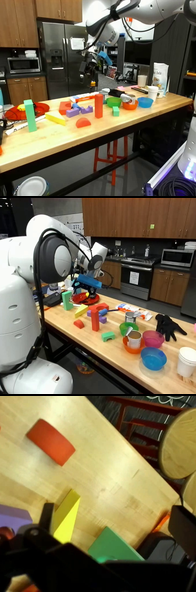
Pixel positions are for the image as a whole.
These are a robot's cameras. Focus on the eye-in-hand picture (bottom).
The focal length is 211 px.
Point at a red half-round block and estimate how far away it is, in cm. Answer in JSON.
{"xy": [51, 442], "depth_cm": 31.8}
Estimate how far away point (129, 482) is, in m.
0.479
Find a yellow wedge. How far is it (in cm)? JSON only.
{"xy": [66, 518], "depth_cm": 37.2}
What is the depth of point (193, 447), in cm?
107.7
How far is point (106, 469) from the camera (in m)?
0.433
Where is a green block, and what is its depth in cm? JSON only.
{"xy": [111, 546], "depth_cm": 46.5}
